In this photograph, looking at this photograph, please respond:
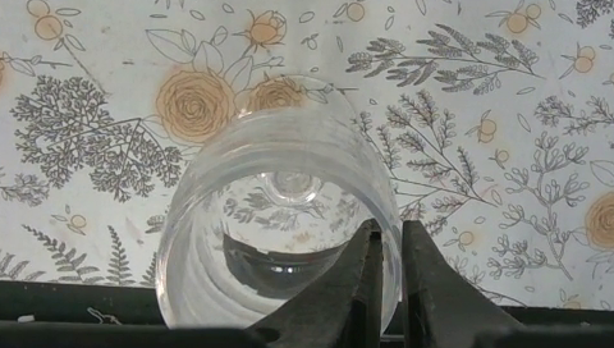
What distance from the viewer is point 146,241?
1.073 ft

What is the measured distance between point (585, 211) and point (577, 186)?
1.9cm

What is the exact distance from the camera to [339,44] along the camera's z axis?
0.294 meters

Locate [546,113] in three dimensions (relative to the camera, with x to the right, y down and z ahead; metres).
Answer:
(0.140, -0.036, 0.305)

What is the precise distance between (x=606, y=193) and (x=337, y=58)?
7.36 inches

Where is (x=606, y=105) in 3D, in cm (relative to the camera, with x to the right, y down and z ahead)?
(17.7, -4.1, 30.4)

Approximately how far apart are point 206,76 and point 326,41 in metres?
0.065

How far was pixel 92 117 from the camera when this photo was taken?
0.305 meters

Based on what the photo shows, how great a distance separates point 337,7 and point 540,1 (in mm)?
112

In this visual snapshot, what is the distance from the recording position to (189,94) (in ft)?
0.991

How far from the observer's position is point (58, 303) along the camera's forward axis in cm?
34.1

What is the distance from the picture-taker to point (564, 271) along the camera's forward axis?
1.102ft

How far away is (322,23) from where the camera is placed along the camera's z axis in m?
0.291

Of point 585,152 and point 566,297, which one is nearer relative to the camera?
point 585,152

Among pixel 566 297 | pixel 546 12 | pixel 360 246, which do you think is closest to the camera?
pixel 360 246

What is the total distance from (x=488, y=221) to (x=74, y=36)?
246 mm

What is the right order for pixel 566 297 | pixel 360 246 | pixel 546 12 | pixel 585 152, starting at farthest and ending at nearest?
1. pixel 566 297
2. pixel 585 152
3. pixel 546 12
4. pixel 360 246

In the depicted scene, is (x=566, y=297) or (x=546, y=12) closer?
(x=546, y=12)

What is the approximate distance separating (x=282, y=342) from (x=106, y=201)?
26.7 cm

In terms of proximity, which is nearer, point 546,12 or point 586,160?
point 546,12

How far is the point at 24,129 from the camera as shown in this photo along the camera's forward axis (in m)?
0.307

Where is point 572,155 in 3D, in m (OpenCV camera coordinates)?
(0.159, -0.011, 0.313)

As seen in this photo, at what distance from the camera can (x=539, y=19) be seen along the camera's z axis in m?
0.289
